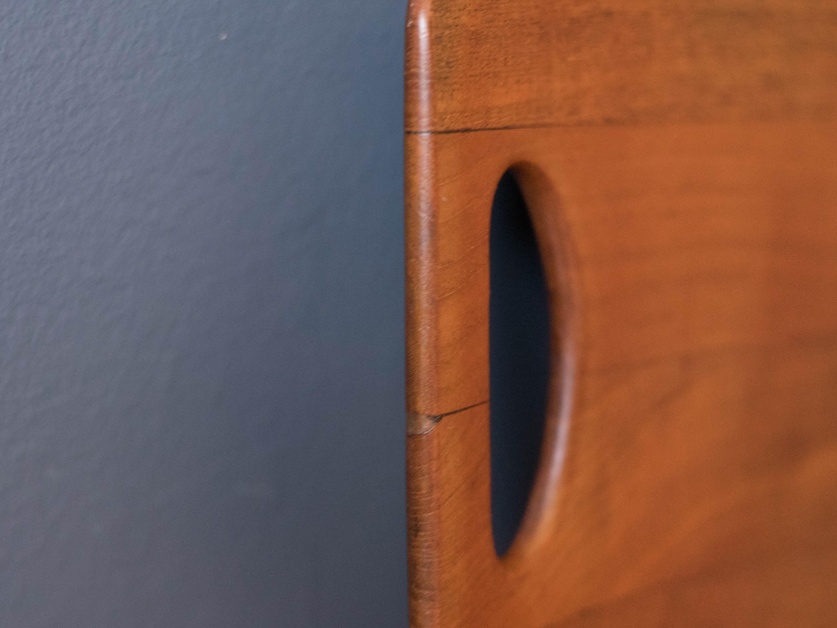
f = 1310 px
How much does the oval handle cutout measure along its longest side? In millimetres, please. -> Estimated 102 millimeters.
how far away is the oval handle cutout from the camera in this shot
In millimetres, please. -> Roughly 349 millimeters.
